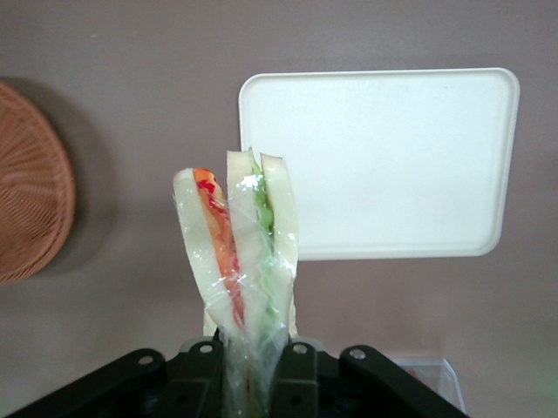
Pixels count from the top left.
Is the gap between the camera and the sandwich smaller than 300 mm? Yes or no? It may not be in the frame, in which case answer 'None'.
yes
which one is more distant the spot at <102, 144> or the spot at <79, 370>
spot at <79, 370>
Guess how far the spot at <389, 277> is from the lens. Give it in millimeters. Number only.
531
